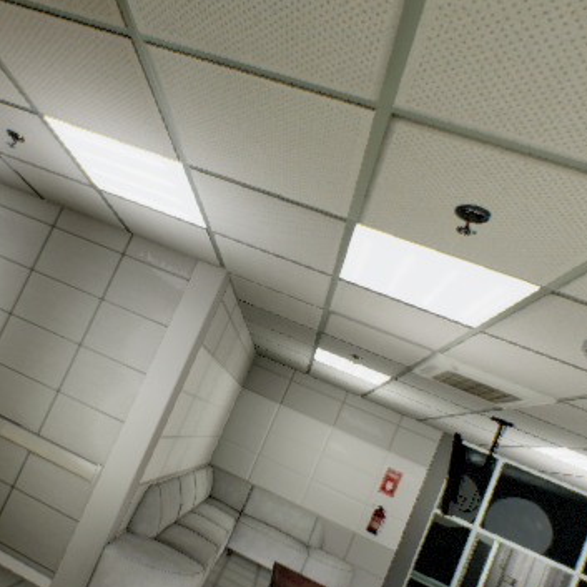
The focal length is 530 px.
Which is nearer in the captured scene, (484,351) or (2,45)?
(2,45)

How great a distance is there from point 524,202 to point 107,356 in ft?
12.3

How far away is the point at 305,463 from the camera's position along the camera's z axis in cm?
935

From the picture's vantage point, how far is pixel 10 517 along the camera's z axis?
4.35 m

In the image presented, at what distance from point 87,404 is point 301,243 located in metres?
2.61

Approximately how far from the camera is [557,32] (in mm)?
1524

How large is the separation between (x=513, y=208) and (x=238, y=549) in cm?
745

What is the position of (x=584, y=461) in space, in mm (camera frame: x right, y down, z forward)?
(3353, 2036, 6857)

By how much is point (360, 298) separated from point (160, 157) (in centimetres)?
187

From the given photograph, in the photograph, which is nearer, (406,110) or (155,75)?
(406,110)

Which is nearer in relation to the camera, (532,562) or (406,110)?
(406,110)

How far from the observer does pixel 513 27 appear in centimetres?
155

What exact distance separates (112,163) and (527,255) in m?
2.50

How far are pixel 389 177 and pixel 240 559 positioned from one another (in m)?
7.65

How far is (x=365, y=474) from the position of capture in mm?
9329

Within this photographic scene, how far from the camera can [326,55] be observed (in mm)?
1865

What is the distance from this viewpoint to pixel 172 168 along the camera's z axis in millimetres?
3198

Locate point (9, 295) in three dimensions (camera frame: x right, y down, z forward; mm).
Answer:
(-2845, 13, 4917)

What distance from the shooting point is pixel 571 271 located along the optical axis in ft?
8.76

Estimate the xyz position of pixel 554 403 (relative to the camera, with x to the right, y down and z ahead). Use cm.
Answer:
(213, 96, 488)

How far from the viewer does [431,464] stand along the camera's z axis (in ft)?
30.8

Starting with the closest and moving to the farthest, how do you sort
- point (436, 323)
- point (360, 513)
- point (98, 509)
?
point (436, 323) < point (98, 509) < point (360, 513)

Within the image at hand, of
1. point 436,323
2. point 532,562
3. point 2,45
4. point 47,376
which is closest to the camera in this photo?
point 2,45
